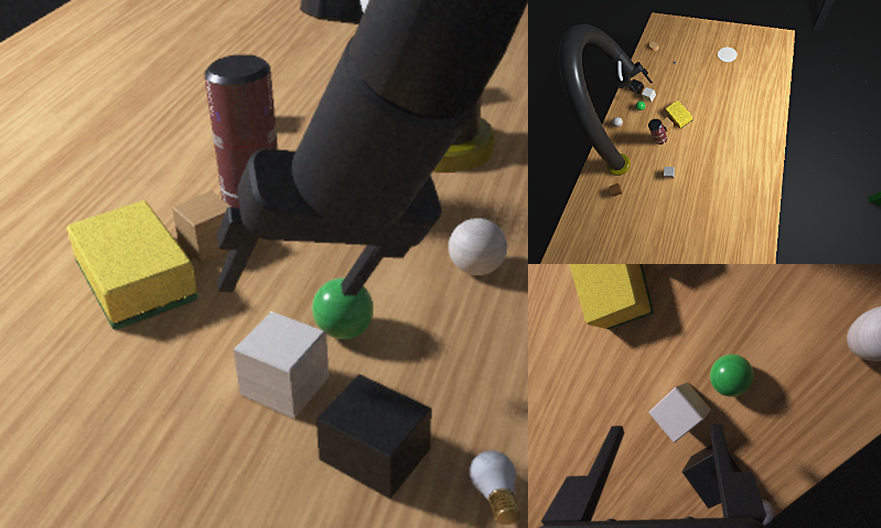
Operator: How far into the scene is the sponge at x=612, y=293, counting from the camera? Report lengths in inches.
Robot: 7.5
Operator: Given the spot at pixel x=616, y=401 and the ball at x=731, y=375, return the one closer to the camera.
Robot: ball at x=731, y=375
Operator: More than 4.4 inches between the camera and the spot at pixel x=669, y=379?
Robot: yes
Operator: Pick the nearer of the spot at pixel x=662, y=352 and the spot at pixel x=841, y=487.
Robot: spot at pixel x=662, y=352
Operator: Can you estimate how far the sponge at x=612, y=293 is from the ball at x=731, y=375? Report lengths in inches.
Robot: 5.9
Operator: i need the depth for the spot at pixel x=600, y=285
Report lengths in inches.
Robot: 7.5
